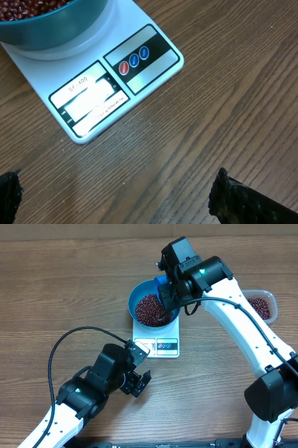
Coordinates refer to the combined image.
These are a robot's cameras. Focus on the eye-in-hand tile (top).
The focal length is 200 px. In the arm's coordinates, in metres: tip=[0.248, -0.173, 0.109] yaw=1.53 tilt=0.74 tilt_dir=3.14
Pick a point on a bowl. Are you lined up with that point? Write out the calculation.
Bowl: pixel (53, 34)
Spot straight below the gripper: (122, 177)
Offset right in the image ≈ -0.057 m
Offset up in the image ≈ 0.117 m
Image right, in the arm's axes = (cos(yaw), sin(yaw)) = (cos(1.53), sin(1.53)) = (0.041, 0.999)
Image up, in the arm's axes = (-sin(yaw), cos(yaw)) = (-0.999, 0.041)
Move = offset right × image right + offset up × image up = -0.057 × (0.041, 0.999) + 0.117 × (-0.999, 0.041) = (-0.119, -0.052) m
New position = tip + move = (0.248, -0.173) + (-0.119, -0.052) = (0.129, -0.225) m
Length of the move = √((-0.119)² + (-0.052)²) = 0.130 m
Lined up (within 0.02 m)? 0.130 ≥ 0.02, so no
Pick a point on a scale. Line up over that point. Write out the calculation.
Scale: pixel (165, 69)
Spot straight below the gripper: (122, 177)
Offset right in the image ≈ 0.046 m
Offset up in the image ≈ 0.113 m
Image right, in the arm's axes = (cos(yaw), sin(yaw)) = (cos(1.53), sin(1.53)) = (0.041, 0.999)
Image up, in the arm's axes = (-sin(yaw), cos(yaw)) = (-0.999, 0.041)
Move = offset right × image right + offset up × image up = 0.046 × (0.041, 0.999) + 0.113 × (-0.999, 0.041) = (-0.111, 0.051) m
New position = tip + move = (0.248, -0.173) + (-0.111, 0.051) = (0.137, -0.122) m
Length of the move = √((-0.111)² + 0.051²) = 0.122 m
Lined up already (within 0.02 m)? 0.122 ≥ 0.02, so no
